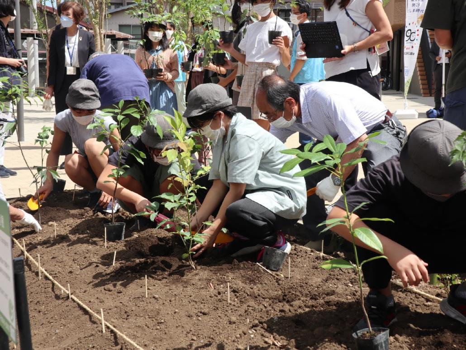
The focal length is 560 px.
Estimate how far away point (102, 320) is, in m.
2.419
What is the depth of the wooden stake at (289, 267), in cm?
297.5
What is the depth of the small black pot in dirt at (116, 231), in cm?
366.8
